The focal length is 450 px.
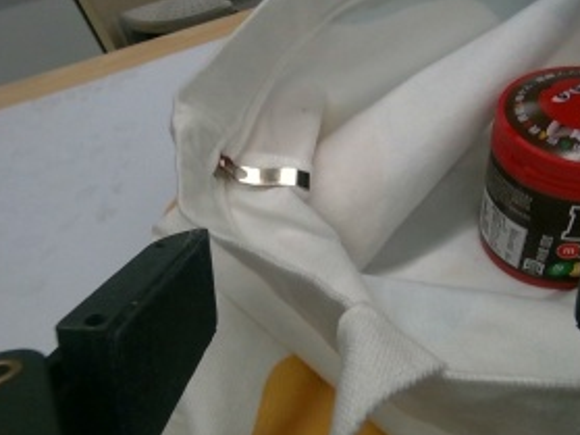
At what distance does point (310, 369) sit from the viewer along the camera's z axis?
0.548 feet

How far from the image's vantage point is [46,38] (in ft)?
4.102

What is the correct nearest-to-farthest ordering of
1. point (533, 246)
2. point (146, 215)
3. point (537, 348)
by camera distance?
1. point (537, 348)
2. point (533, 246)
3. point (146, 215)

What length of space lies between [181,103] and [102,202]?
0.484 feet

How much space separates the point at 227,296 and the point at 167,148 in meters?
0.174

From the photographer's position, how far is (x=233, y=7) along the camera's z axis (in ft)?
6.001

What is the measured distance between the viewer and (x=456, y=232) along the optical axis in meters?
0.217

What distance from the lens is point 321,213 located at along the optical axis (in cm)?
19.2

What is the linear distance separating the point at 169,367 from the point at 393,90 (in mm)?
175

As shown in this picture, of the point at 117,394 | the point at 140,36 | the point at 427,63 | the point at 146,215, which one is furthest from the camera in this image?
the point at 140,36

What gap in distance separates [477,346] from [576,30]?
0.517 ft

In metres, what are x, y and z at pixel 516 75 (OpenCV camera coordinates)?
(0.103, -0.065, 0.194)

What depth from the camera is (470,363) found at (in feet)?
0.488

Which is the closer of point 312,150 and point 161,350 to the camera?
point 161,350

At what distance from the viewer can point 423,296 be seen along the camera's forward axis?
0.172 m

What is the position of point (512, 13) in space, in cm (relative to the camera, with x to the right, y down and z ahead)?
(11.2, -10.3, 21.5)

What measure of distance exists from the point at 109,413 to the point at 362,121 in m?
0.164

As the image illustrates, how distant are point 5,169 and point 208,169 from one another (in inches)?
9.26

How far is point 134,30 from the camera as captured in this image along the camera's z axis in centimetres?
174.9

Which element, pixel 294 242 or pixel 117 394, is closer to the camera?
pixel 117 394

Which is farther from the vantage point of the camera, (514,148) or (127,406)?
(514,148)

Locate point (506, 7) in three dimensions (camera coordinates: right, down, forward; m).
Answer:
(0.108, -0.106, 0.215)

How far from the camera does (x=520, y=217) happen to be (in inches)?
6.57
